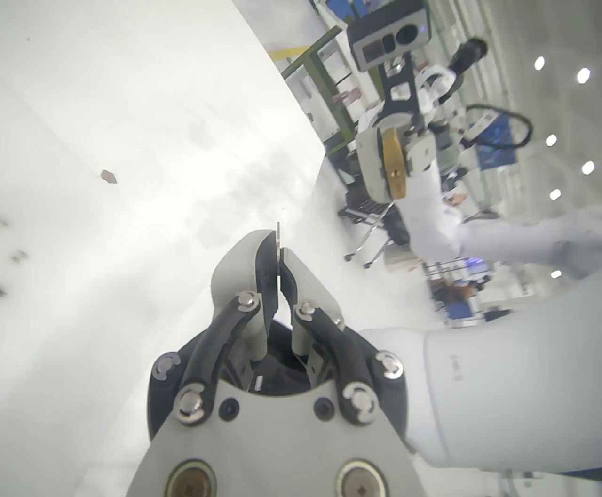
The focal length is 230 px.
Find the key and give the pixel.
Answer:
(278, 236)

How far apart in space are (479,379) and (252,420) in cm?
39.5

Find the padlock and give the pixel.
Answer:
(393, 165)

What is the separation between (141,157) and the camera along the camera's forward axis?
228 millimetres

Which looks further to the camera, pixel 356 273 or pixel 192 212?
pixel 356 273

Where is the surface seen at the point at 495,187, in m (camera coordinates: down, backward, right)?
(-1.288, -4.283, 4.240)

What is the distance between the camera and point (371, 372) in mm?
70

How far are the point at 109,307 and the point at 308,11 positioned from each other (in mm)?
5719

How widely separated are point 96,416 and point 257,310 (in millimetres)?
164

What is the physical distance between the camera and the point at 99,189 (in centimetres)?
18.9

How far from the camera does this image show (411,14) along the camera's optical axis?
6.02 inches

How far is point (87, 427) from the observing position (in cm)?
13.9

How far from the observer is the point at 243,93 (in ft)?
1.359

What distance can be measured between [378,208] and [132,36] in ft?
6.780

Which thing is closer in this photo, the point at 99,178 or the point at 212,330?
the point at 212,330

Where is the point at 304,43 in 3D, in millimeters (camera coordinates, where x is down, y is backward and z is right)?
(-3008, -3100, 282)

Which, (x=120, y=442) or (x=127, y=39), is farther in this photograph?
(x=127, y=39)

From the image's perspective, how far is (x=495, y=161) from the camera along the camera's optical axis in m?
4.206

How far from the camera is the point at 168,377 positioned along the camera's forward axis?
0.068m
